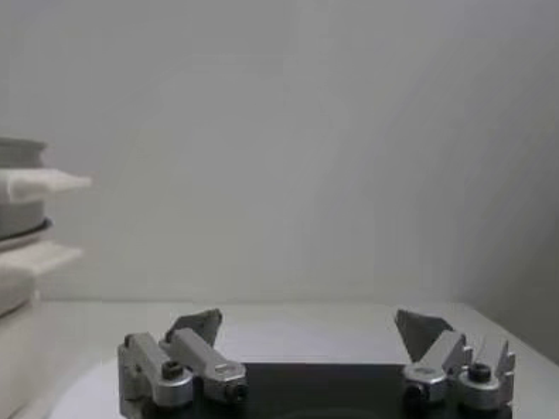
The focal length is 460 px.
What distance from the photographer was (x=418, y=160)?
68.5 cm

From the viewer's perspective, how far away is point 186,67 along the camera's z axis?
2.156 ft

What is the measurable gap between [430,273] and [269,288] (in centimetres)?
24.7

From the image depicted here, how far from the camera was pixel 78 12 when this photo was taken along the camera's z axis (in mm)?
645

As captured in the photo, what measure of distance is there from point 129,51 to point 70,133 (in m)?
0.143

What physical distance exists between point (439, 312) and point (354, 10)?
447mm

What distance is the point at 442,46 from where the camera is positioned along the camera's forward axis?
67.1cm

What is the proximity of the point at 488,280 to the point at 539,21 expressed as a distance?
39.4 cm

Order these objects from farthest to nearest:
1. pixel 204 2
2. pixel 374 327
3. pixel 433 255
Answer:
pixel 433 255 > pixel 204 2 > pixel 374 327

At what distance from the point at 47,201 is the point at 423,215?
0.550 meters

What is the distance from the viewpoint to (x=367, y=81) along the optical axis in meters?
0.671

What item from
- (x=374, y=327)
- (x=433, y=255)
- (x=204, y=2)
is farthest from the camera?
(x=433, y=255)

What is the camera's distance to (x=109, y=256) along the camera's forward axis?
677mm

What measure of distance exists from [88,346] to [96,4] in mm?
455

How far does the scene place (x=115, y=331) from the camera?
1.852 ft

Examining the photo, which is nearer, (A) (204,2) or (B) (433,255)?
(A) (204,2)

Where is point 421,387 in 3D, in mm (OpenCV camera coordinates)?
(45, 56, 146)

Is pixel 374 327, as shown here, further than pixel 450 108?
No

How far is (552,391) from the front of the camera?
1.412 feet

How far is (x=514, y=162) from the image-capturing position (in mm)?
693

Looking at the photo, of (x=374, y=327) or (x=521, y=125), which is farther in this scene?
(x=521, y=125)

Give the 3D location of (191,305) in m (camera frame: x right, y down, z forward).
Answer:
(-0.126, 0.138, 0.671)

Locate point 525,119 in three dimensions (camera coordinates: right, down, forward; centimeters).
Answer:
(37.1, -13.5, 68.7)
